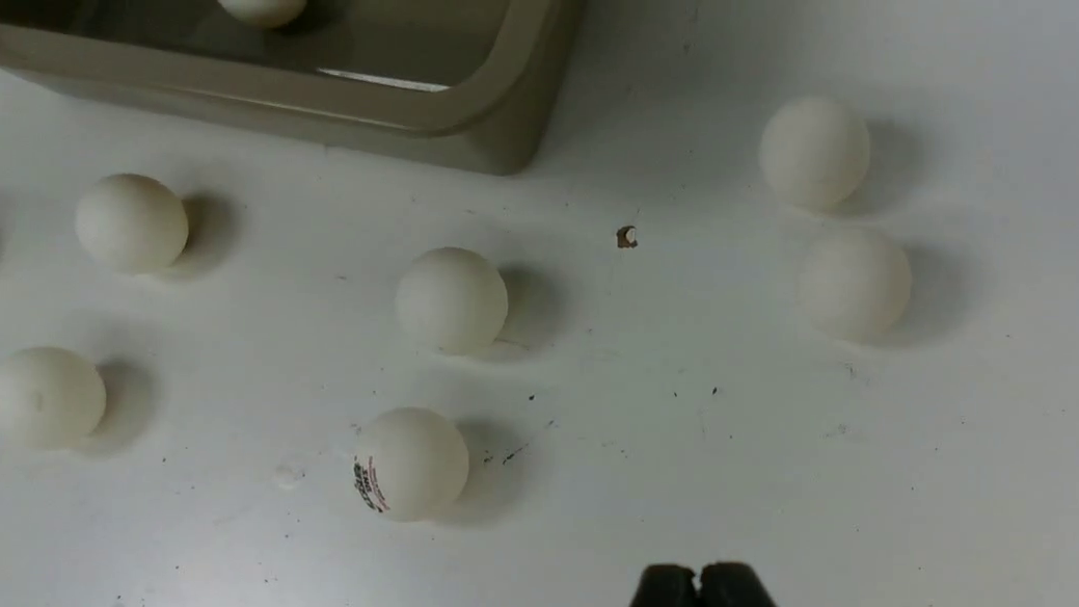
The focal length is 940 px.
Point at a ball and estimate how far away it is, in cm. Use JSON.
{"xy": [46, 396], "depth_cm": 35.1}
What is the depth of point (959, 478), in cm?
33.0
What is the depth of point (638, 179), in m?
0.381
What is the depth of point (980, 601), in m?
0.318
